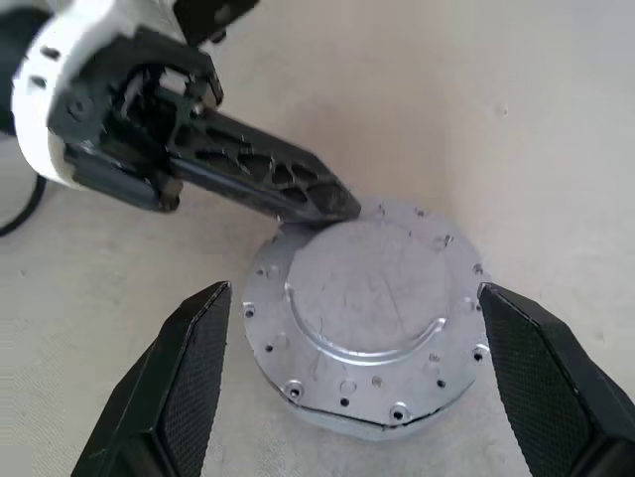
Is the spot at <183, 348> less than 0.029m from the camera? No.
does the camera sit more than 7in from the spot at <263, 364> No.
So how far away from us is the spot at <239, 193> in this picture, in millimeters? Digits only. 138
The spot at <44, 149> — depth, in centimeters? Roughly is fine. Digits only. 12
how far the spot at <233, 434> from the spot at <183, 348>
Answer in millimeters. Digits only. 101
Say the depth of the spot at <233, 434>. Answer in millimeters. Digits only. 153
